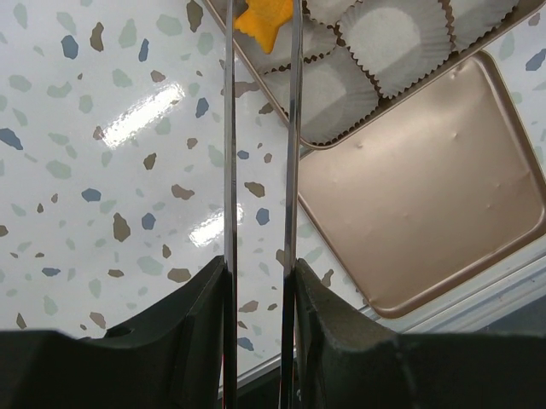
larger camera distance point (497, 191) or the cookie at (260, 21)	Point (497, 191).
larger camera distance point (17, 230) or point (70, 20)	Point (17, 230).
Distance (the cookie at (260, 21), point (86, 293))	27.9 cm.
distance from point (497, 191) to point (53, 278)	41.1 cm.
